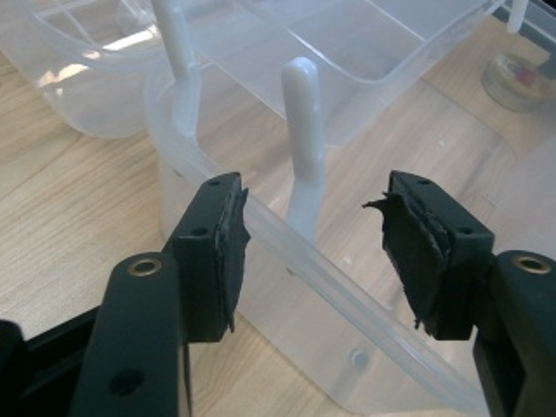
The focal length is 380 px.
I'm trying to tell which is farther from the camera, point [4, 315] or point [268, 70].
point [4, 315]

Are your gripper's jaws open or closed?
They are open.

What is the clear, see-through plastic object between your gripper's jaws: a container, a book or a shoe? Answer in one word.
Container

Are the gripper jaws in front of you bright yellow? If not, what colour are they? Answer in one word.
Black

